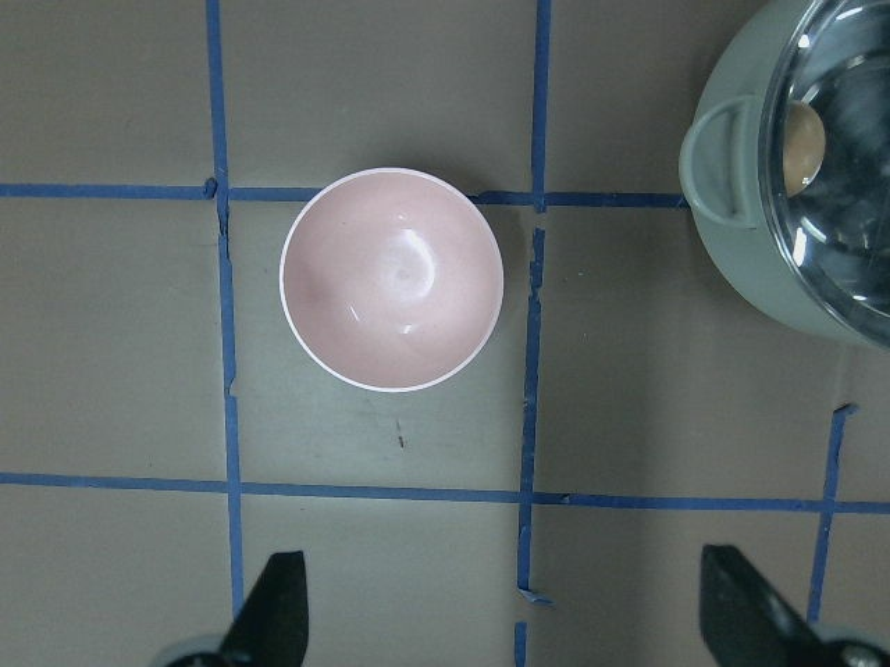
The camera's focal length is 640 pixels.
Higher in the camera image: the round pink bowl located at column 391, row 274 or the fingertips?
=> In the camera image, the round pink bowl located at column 391, row 274 appears higher than the fingertips.
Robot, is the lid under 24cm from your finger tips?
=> no
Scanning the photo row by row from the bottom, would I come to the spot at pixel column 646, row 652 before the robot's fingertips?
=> Yes.
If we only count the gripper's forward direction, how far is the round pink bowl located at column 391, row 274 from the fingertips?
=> Approx. 33.5cm.
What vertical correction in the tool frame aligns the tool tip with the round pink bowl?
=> Jog 6.6cm up.
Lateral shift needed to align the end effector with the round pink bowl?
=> From here, 5.8cm to the left.
